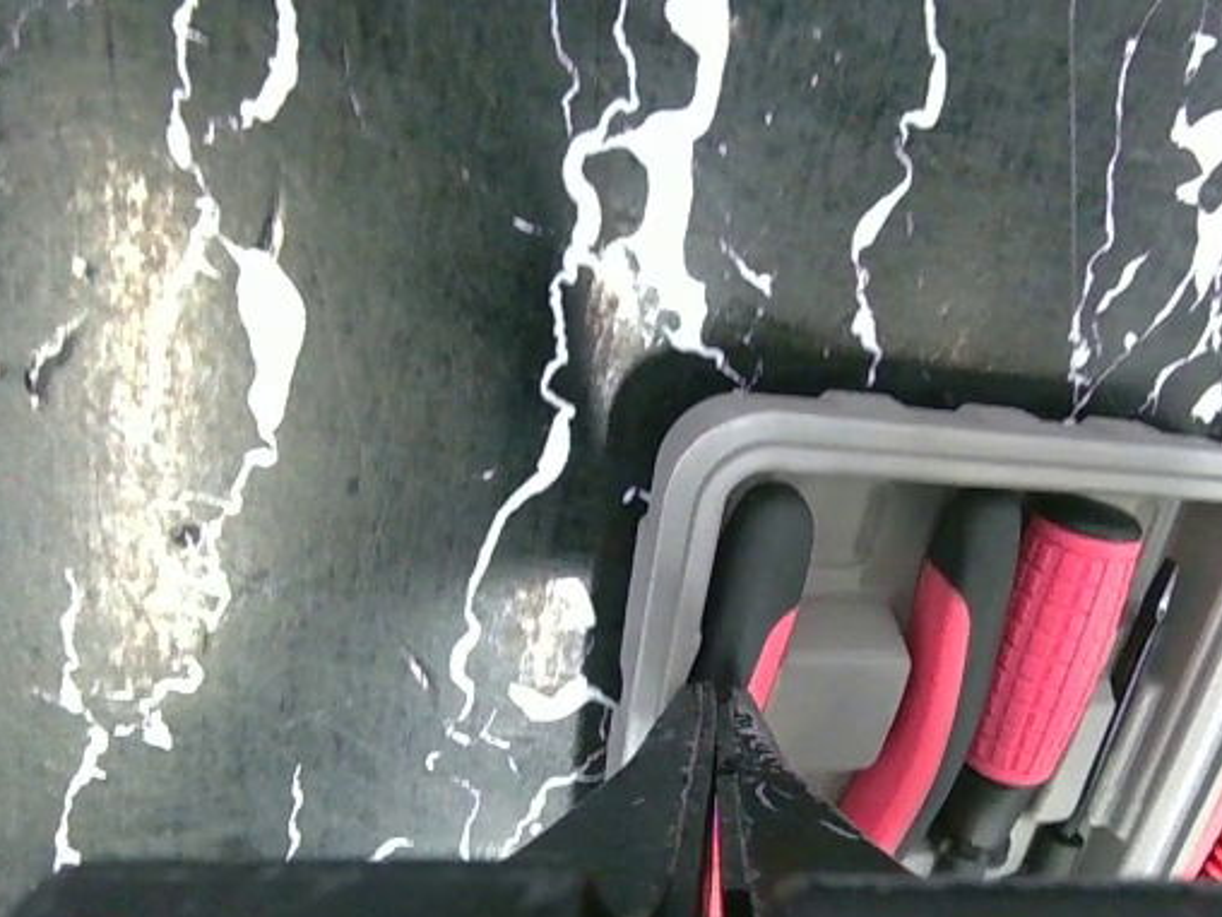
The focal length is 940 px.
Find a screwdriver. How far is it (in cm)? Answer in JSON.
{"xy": [1083, 547], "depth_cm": 16.3}
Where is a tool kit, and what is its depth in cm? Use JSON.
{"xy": [1102, 648], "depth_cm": 17.3}
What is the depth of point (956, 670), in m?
0.166
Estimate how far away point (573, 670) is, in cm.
17.3
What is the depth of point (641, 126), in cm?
13.4
